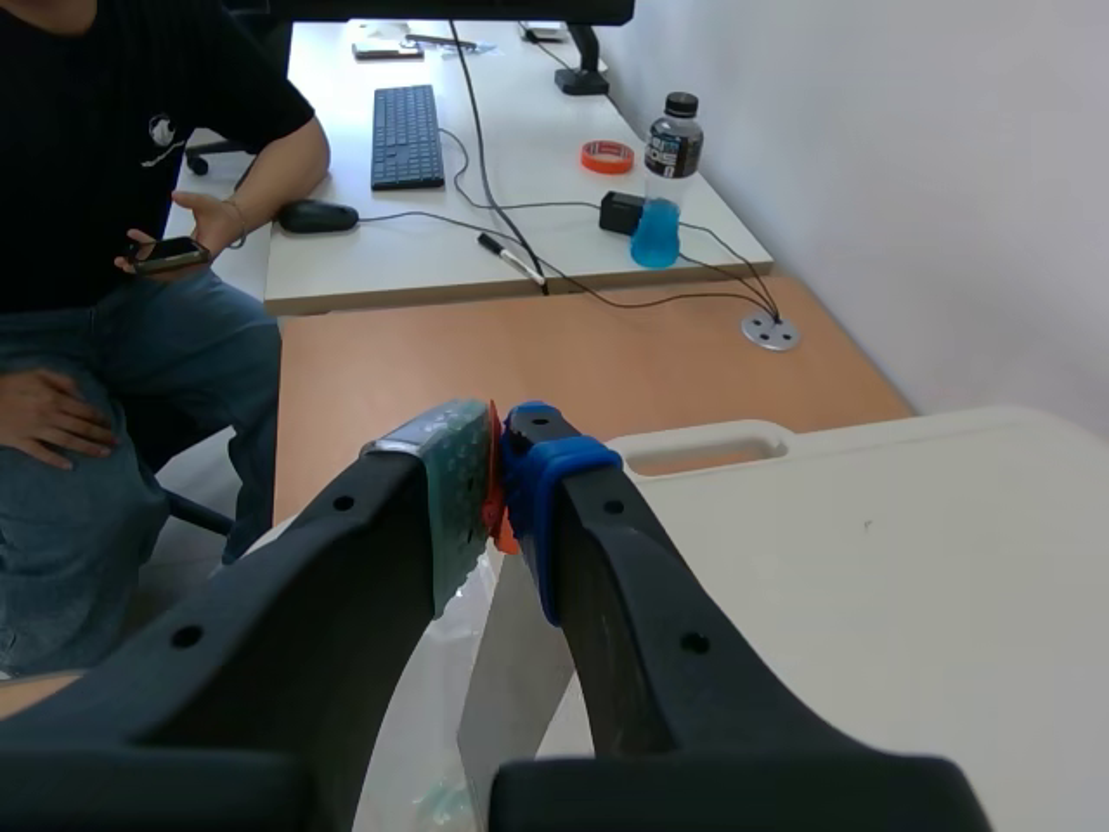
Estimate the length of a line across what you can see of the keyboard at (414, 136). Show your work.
Physical span ~ 11.2 cm
Opposite edges: (372, 139), (440, 135)
Apparent span = sqrt((440 - 372)**2 + (139 - 135)**2) = 68 px
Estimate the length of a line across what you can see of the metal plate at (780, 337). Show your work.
Physical span ~ 7.4 cm
Opposite edges: (741, 323), (799, 342)
Apparent span = sqrt((799 - 741)**2 + (342 - 323)**2) = 61 px
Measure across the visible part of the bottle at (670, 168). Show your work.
Physical span ~ 22.3 cm
Opposite edges: (653, 268), (684, 94)
Apparent span = sqrt((684 - 653)**2 + (268 - 94)**2) = 177 px
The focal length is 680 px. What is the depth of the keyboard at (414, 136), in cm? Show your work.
Distance = focal length * physical span / apparent span = 680 * 11.2 / 68 = 112.0 cm
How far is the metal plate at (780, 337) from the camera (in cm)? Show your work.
Distance = focal length * physical span / apparent span = 680 * 7.4 / 61 = 82.5 cm
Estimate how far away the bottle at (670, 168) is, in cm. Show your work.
Distance = focal length * physical span / apparent span = 680 * 22.3 / 177 = 85.7 cm
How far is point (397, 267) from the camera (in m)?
0.887
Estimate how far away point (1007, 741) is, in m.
0.293
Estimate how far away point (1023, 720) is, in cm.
30.0
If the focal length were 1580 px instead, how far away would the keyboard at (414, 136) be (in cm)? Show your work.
Distance = focal length * physical span / apparent span = 1580 * 11.2 / 68 = 260.2 cm
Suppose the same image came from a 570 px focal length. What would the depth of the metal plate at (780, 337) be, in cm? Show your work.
Distance = focal length * physical span / apparent span = 570 * 7.4 / 61 = 69.1 cm
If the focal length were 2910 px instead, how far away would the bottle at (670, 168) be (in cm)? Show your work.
Distance = focal length * physical span / apparent span = 2910 * 22.3 / 177 = 366.6 cm
